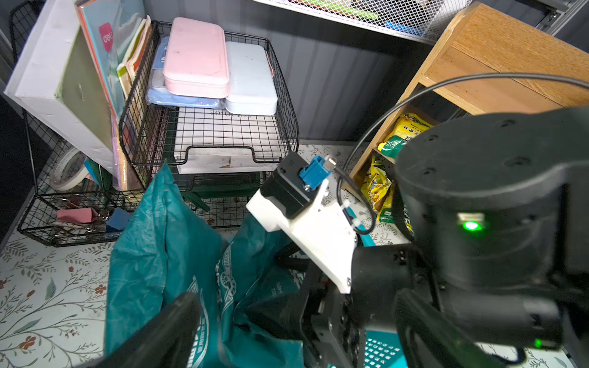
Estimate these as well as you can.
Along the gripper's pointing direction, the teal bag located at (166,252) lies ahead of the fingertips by 7 centimeters.
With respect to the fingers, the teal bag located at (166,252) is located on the left.
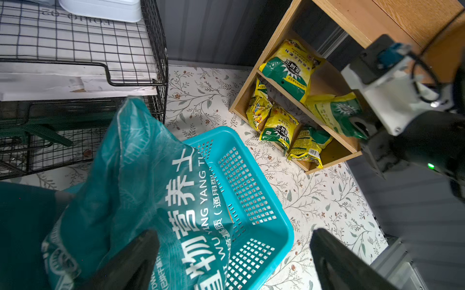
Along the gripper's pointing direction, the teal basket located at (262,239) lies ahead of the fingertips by 16 centimeters.
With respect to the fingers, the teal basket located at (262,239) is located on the right.
